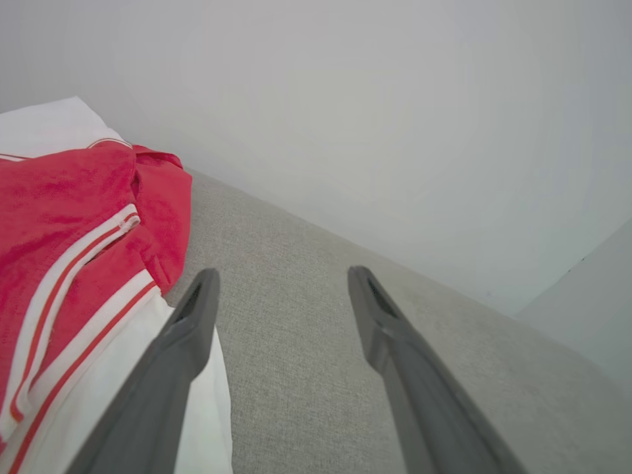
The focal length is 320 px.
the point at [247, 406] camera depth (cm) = 21.0
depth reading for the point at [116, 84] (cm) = 47.8
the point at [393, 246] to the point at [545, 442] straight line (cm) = 40.2
